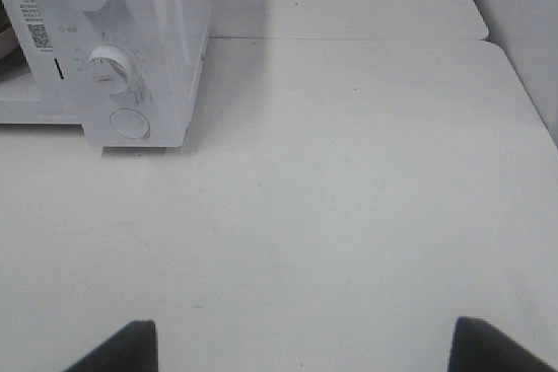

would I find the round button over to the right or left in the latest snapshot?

left

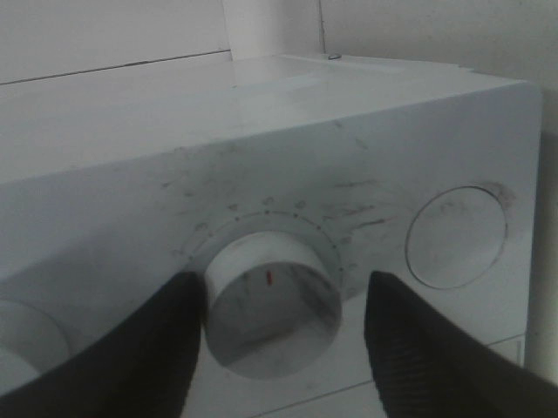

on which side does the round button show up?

right

